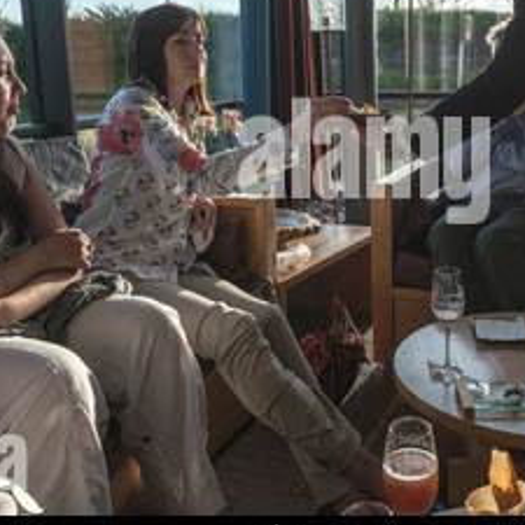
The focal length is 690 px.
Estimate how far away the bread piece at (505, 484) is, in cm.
81.9
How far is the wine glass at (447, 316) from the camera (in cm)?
155.9
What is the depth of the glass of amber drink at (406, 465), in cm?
100.9
